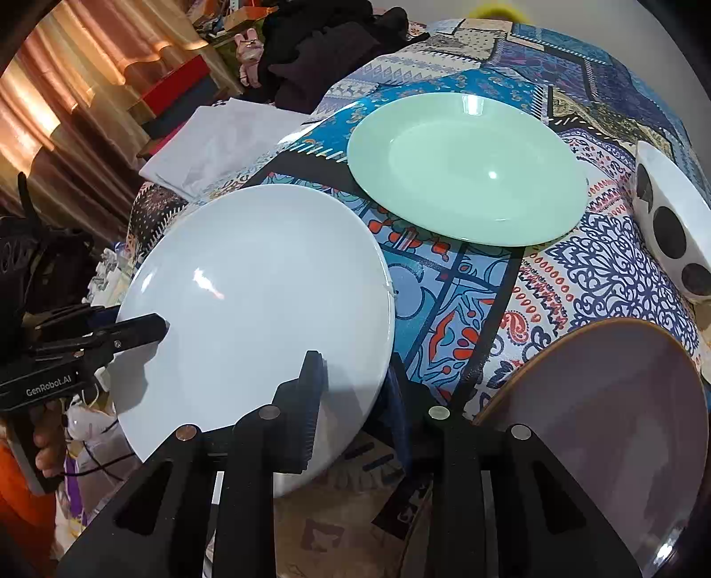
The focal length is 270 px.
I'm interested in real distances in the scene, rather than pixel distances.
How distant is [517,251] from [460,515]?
0.428 ft

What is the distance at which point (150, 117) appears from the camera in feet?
1.754

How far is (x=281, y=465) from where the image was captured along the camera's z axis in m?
0.062

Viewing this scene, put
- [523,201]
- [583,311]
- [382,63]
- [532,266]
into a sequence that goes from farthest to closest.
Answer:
1. [382,63]
2. [523,201]
3. [532,266]
4. [583,311]

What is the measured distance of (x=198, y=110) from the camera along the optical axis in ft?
1.693

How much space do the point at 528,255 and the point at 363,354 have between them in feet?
0.334

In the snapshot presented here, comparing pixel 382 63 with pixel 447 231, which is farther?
pixel 382 63

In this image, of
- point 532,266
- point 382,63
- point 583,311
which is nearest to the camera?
point 583,311

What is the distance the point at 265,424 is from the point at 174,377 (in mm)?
107

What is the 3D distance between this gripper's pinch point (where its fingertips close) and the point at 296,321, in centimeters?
3.7

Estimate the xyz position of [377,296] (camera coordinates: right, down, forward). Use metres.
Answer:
(0.013, 0.000, 0.118)

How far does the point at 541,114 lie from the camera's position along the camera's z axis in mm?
176

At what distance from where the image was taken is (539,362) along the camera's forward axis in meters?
0.080

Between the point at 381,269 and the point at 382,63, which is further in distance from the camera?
the point at 382,63

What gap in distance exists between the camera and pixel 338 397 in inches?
4.22

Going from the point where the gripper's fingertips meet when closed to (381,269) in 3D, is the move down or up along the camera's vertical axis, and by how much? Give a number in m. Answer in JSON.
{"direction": "up", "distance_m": 0.048}

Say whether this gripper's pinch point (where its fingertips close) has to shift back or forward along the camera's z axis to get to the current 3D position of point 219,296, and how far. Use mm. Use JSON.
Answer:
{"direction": "forward", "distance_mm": 29}

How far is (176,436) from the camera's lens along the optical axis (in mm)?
61

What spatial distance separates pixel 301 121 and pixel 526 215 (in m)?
0.429

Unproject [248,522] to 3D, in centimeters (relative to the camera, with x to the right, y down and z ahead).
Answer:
(-2.0, 4.6, 3.9)

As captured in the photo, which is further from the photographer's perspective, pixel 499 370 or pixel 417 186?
pixel 417 186

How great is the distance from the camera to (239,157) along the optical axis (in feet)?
1.477

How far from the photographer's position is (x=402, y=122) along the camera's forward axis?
195 millimetres

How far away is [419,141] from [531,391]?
0.190 meters

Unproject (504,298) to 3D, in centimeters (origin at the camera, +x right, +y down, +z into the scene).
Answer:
(7.4, 0.1, 11.5)

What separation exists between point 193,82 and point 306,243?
2.962ft

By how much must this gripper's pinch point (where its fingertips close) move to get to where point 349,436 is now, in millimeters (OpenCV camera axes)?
(0, 18, -33)
